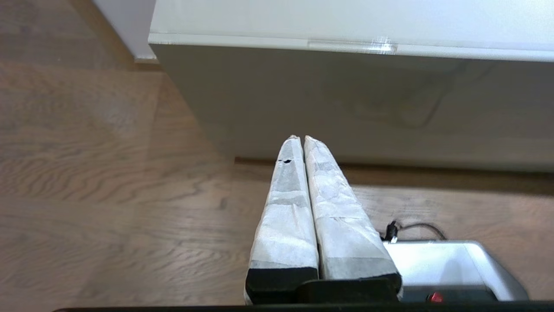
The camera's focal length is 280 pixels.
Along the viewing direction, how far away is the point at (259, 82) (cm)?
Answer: 47
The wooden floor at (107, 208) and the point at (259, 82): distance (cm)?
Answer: 75
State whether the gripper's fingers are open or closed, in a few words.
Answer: Closed or nearly closed
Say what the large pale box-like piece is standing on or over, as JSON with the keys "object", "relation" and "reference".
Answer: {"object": "large pale box-like piece", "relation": "over", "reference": "wooden floor"}
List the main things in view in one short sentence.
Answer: A gripper with two white-wrapped fingers, a large pale box-like piece, a brown wood-grain floor, a silver-and-black device and a dark cable are in view.
